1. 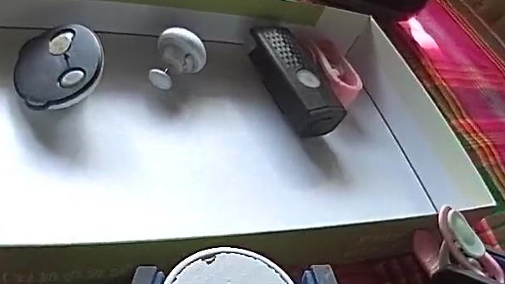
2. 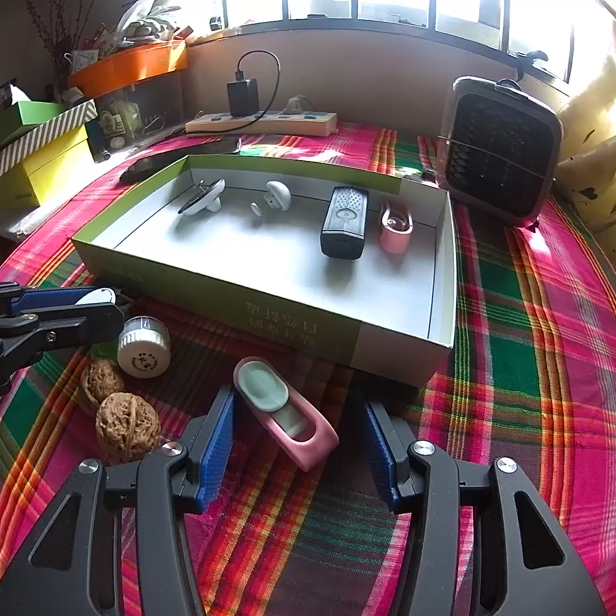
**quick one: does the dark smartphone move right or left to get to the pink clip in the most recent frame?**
right

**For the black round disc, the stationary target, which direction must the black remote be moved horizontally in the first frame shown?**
left

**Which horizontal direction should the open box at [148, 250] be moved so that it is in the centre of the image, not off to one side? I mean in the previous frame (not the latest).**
right

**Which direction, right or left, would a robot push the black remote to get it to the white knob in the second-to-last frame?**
left

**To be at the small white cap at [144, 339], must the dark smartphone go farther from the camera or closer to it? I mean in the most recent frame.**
closer

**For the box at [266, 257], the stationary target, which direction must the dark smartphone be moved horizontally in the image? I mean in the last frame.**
right

